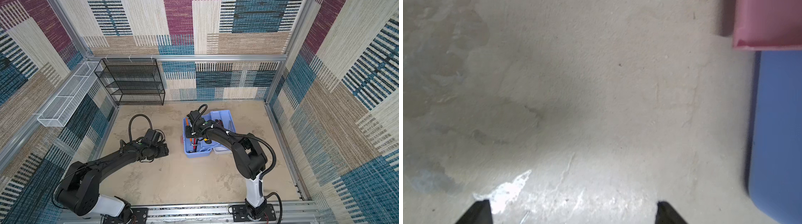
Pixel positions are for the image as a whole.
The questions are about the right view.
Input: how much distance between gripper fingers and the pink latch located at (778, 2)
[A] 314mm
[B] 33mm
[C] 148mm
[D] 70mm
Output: C
